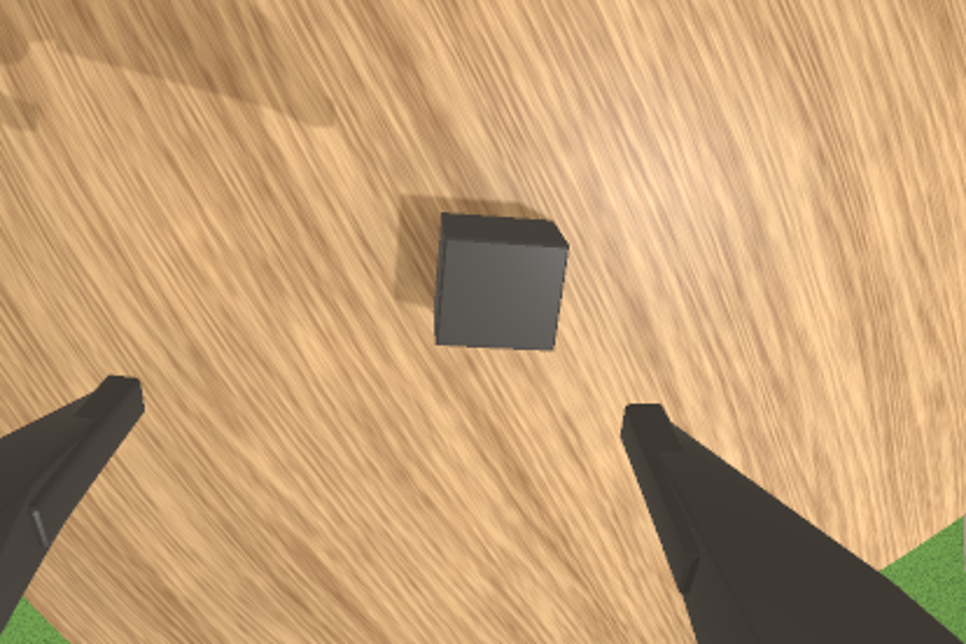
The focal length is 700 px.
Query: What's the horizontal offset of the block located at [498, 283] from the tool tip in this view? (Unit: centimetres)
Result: Right 2.7 cm
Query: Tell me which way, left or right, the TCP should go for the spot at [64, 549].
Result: Left
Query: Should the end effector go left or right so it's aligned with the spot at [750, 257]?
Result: Right
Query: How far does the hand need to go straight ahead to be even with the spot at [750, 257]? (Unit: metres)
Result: ~0.135 m
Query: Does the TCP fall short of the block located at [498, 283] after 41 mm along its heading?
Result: Yes
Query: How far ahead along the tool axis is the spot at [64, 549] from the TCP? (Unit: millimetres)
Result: ~124 mm
